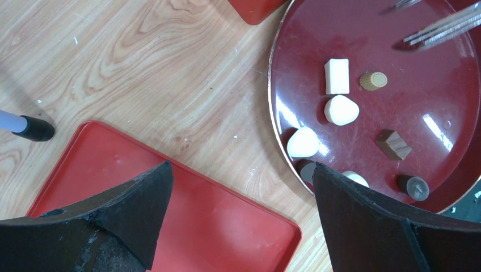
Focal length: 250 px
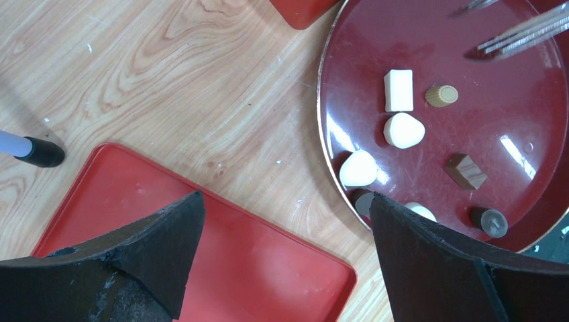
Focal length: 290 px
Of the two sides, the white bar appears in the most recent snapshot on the left.
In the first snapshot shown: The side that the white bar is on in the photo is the left.
